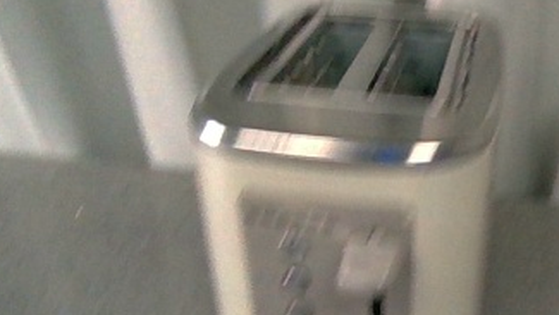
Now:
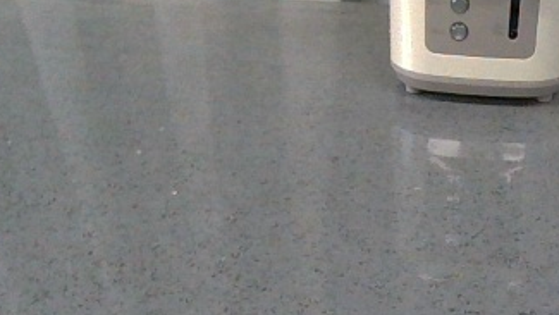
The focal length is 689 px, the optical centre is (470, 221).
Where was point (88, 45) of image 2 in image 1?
out of view
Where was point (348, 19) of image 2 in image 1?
hidden
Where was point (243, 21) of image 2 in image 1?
[85, 209]
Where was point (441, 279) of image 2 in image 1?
out of view
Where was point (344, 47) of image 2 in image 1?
[198, 268]
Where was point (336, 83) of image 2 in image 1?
out of view
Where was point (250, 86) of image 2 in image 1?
out of view
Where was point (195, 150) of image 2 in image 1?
out of view
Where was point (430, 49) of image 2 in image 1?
out of view
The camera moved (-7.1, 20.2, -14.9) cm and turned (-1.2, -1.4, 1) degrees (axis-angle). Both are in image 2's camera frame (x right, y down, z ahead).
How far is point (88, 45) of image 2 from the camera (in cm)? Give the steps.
Match in image 1: out of view, so can't triangulate
Estimated depth ≈ 66.9 cm
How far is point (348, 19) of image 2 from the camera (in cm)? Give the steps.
Match in image 1: hidden, so can't triangulate
Estimated depth ≈ 76.2 cm
